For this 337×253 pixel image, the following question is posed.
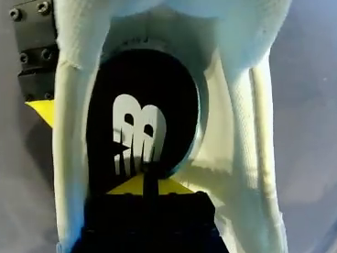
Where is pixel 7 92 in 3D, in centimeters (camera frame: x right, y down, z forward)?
(-12.5, -2.2, 11.0)

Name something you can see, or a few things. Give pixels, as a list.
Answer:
- black insole (136, 124)

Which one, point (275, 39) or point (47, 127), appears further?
point (275, 39)

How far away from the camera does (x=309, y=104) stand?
0.173 metres

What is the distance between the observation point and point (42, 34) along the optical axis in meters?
0.059

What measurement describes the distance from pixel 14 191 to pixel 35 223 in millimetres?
35

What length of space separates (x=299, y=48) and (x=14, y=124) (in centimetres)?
28.0

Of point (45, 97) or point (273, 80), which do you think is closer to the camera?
point (45, 97)

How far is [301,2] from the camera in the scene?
0.524ft

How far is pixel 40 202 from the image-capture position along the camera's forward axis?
127 millimetres

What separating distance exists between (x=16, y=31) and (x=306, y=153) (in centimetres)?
26.6

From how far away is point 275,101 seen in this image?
161 mm

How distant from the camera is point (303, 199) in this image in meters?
0.193

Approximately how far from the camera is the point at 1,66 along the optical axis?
0.347 ft

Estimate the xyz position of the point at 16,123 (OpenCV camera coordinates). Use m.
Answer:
(-0.115, 0.002, 0.116)

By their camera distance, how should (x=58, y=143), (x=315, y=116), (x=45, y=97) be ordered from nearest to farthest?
(x=58, y=143) < (x=45, y=97) < (x=315, y=116)

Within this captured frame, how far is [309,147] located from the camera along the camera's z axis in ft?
0.594

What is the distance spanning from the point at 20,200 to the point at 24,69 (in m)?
0.125
